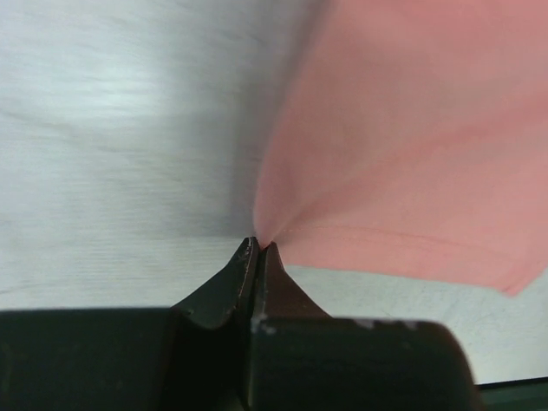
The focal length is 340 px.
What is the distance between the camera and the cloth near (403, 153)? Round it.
Approximately 0.14 m.

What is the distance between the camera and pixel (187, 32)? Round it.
Approximately 0.10 m.

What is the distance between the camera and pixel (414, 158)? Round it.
Approximately 0.14 m.

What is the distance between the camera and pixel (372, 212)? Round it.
Approximately 0.16 m.

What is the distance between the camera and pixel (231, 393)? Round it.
Approximately 0.07 m.

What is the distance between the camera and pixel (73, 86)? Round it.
Approximately 0.11 m.

